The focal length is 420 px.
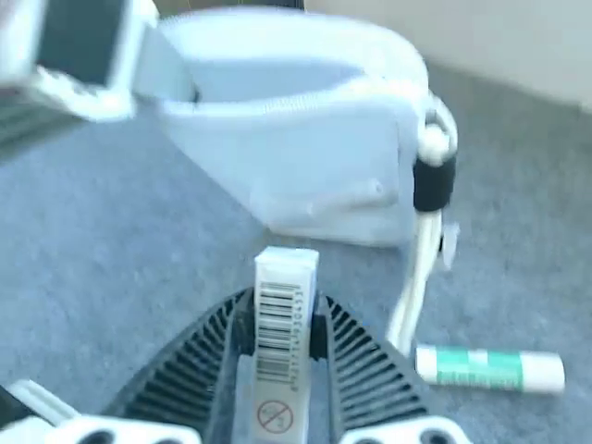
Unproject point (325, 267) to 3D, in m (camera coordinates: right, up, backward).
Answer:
(0.015, -0.036, -0.336)

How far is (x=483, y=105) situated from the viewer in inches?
18.13

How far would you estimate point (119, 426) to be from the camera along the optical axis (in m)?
0.07

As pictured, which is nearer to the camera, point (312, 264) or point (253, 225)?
point (312, 264)

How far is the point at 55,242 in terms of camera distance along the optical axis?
15.81 inches

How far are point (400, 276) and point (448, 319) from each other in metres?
0.05

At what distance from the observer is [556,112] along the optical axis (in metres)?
0.43

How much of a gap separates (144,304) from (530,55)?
46.2cm

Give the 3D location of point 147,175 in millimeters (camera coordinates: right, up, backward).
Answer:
(-175, 52, -461)

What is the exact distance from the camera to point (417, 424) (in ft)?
0.25

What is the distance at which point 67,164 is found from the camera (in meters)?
0.50

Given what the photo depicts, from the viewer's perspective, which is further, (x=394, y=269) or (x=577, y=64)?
(x=577, y=64)

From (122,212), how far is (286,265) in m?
0.35

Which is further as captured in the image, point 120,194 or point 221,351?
point 120,194

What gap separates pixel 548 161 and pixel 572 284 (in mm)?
139

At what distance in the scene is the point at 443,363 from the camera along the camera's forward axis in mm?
248

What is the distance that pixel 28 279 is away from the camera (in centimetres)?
37.1

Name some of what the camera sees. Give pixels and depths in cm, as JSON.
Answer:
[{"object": "white barcoded stick", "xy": [279, 319], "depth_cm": 11.9}]
